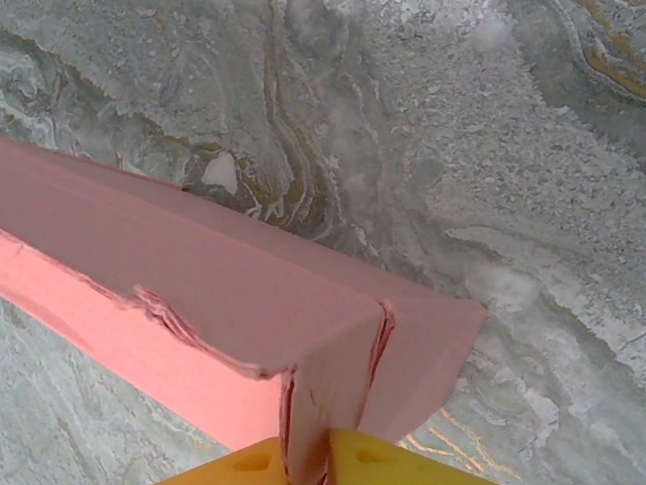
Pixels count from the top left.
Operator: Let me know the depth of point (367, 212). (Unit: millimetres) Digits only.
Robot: 209
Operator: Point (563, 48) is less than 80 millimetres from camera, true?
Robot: No
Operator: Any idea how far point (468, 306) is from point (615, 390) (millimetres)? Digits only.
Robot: 53
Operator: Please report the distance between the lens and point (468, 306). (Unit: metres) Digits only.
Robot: 0.174
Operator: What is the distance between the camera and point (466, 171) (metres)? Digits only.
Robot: 0.194
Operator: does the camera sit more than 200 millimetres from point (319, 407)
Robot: No
